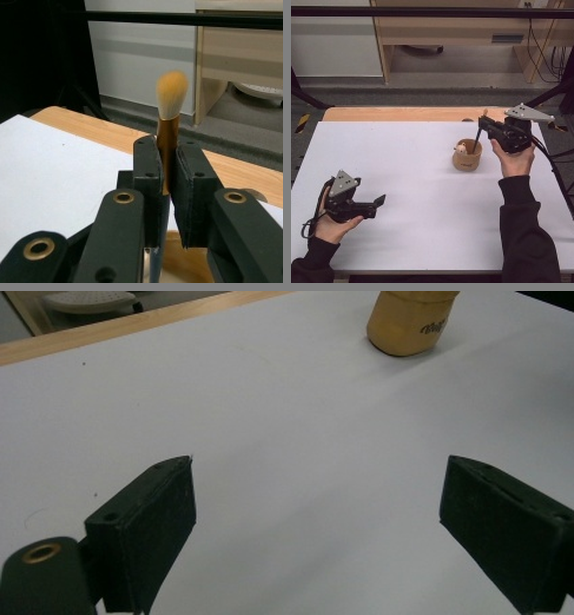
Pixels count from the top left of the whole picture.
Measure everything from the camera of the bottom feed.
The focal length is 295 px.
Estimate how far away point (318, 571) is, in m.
0.176
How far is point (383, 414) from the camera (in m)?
0.266
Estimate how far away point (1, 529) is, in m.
0.188
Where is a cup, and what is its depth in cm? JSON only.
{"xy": [408, 322], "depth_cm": 29.7}
